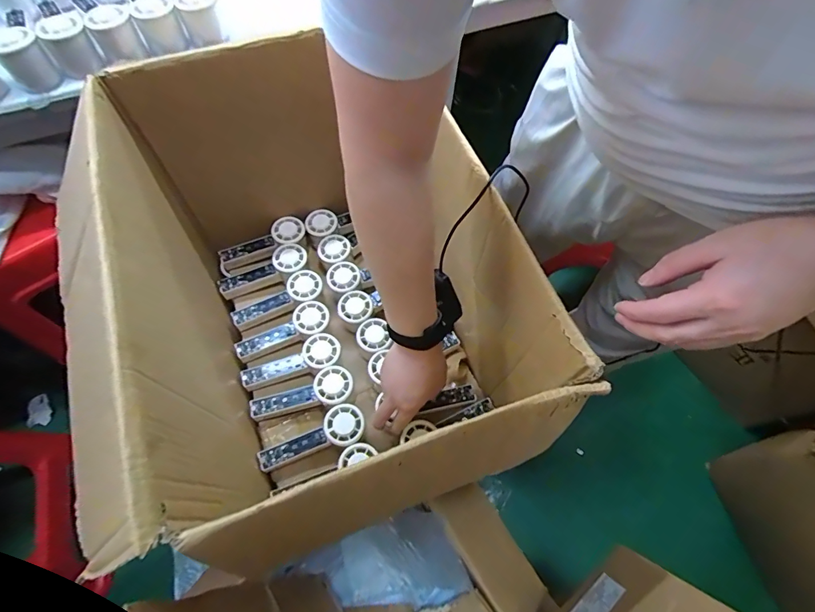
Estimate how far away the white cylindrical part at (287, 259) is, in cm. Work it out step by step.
Opposite edges: (271, 259), (307, 259)
Real size ≈ 6.1 cm
Apparent size = 307 − 271 = 36 px
Focal length ≈ 420 px
Depth = focal length × real size / apparent size = 420 × 6.1 / 36 = 71.2 cm
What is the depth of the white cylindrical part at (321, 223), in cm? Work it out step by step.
Opposite edges: (304, 223), (338, 223)
Real size ≈ 6.3 cm
Apparent size = 338 − 304 = 34 px
Depth = focal length × real size / apparent size = 420 × 6.3 / 34 = 77.8 cm
